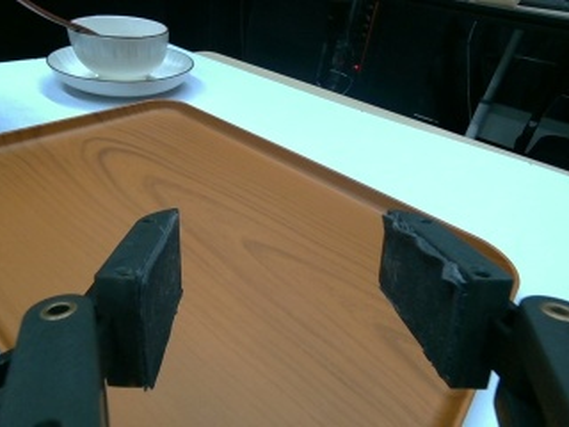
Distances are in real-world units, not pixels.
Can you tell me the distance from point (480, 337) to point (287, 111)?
0.432 meters

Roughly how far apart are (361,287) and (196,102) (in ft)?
1.048

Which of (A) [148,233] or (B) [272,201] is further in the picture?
(B) [272,201]

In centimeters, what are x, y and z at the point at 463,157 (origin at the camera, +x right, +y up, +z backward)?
(19.0, 6.0, -43.3)

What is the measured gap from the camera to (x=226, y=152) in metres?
0.360

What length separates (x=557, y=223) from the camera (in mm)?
345

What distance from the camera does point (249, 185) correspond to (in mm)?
319

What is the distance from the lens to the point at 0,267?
0.206 metres

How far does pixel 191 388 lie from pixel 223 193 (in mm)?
164

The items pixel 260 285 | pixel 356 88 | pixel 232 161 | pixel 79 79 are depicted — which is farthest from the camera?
pixel 356 88

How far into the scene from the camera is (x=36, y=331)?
5.8 cm

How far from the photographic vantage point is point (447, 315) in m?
0.077

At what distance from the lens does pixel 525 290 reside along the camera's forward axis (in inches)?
10.52

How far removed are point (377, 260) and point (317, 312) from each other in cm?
6.6

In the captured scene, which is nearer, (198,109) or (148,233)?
(148,233)

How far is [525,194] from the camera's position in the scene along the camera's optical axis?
379 millimetres

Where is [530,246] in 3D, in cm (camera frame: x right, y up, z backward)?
(18.6, -2.5, -31.0)

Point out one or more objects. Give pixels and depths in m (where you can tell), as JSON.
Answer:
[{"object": "white plate", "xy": [169, 68]}, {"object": "orange wood-grain tray", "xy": [139, 205], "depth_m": 0.273}, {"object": "white bowl", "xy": [118, 43], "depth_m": 0.401}]
